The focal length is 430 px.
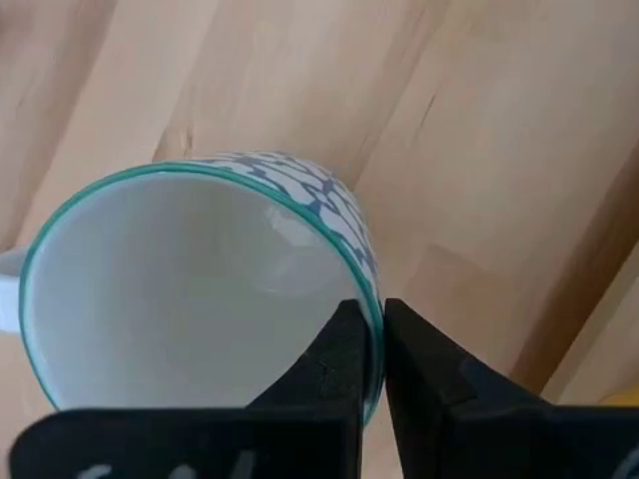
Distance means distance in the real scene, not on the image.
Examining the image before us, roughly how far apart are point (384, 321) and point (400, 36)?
151mm

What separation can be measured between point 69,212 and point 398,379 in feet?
0.26

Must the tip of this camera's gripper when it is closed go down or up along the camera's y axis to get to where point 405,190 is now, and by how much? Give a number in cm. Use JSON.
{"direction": "up", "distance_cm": 4.3}

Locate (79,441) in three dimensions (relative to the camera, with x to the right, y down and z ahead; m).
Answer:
(-0.020, 0.017, 0.036)

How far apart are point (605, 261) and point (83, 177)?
0.26 m

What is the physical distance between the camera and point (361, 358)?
7.4cm

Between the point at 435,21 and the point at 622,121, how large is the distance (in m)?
0.10

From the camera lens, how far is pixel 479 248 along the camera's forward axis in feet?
0.69

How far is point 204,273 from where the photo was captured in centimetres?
15.5

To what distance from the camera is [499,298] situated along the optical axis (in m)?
0.22

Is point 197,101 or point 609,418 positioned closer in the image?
point 609,418

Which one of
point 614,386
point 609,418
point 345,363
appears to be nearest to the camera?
point 609,418

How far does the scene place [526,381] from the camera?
0.731 feet

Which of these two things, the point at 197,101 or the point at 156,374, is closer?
the point at 156,374

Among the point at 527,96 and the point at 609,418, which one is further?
the point at 527,96

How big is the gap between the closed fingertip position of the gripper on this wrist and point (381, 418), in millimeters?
146

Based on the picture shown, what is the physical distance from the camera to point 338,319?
9.2 centimetres

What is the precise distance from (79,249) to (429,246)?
0.15 metres

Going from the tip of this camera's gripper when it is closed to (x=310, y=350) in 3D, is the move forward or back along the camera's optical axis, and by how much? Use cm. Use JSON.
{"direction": "back", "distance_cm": 3.2}

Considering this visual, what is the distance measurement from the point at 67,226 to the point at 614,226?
0.23 meters

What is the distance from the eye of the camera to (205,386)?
0.13 m

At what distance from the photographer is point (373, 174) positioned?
0.21m

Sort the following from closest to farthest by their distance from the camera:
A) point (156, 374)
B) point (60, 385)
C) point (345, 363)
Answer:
1. point (345, 363)
2. point (60, 385)
3. point (156, 374)

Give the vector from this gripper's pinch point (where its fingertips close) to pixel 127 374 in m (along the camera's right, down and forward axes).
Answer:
(-0.067, 0.018, 0.012)

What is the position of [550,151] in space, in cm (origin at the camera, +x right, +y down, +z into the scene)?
(11.0, -4.2, 20.2)

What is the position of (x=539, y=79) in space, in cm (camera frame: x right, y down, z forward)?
(10.2, -7.4, 19.6)

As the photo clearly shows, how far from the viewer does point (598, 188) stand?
0.670 ft
